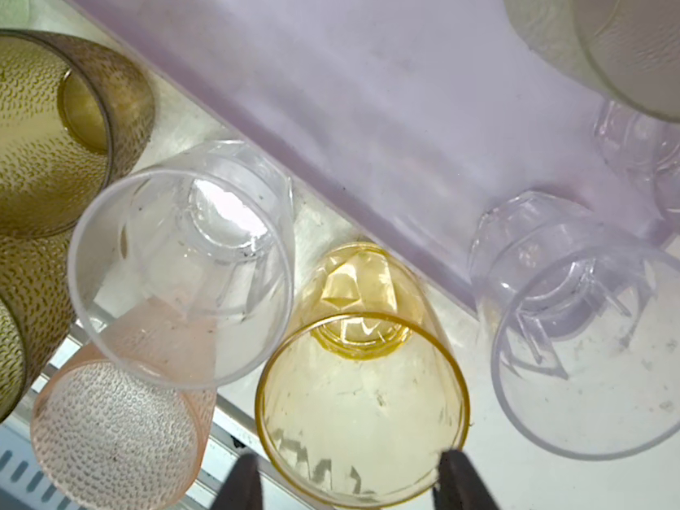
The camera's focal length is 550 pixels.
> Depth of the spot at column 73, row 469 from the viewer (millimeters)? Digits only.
261
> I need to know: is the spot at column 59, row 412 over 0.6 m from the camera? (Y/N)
N
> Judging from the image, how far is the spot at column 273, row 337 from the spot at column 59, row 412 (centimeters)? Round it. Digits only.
11
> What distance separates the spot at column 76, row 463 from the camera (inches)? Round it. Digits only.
10
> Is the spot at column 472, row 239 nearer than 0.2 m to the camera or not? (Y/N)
N
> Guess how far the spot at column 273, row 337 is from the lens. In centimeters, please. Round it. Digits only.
21
